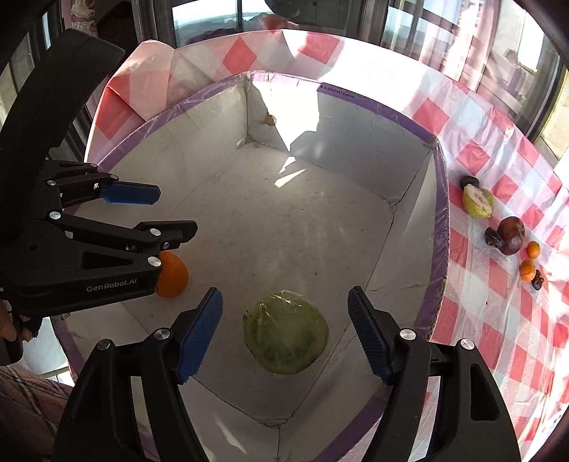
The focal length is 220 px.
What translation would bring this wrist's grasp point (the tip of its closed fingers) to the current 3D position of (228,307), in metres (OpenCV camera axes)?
(-0.056, 0.032, 0.068)

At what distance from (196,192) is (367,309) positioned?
24.9 centimetres

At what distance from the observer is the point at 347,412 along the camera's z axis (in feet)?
0.272

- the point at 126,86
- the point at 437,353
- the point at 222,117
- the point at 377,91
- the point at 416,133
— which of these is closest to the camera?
the point at 437,353

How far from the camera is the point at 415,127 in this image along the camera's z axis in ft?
0.567

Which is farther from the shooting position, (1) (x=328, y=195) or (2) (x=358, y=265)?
(1) (x=328, y=195)

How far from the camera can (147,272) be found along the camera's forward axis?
86mm

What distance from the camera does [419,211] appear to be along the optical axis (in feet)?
0.548

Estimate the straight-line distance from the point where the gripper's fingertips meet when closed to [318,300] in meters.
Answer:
0.084

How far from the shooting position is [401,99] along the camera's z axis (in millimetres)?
274

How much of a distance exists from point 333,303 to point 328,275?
0.029 m

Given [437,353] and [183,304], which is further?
[183,304]

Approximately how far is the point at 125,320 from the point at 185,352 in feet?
0.577

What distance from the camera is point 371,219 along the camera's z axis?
0.251 metres

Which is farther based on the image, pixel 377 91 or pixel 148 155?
pixel 377 91

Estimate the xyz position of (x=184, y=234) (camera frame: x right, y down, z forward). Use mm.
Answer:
(-73, -1, 146)

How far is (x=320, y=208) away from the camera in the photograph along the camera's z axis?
0.844 ft

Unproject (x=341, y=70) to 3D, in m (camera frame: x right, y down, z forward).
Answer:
(0.093, -0.275, 0.280)

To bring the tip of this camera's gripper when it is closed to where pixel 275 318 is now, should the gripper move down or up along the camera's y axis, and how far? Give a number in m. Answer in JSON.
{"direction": "down", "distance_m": 0.026}

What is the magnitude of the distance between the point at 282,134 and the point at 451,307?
318mm

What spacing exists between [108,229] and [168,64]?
0.188 metres

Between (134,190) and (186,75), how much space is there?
0.156m

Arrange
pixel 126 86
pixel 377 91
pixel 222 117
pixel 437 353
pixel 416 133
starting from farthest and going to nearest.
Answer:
pixel 377 91
pixel 222 117
pixel 416 133
pixel 126 86
pixel 437 353

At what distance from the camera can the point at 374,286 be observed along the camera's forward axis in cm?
19.5

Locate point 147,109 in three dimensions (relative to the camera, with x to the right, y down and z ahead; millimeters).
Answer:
(-139, -127, 160)

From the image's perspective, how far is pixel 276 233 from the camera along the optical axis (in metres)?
0.239

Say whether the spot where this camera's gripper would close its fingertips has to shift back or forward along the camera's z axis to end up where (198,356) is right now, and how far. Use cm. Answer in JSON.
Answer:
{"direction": "back", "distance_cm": 5.5}
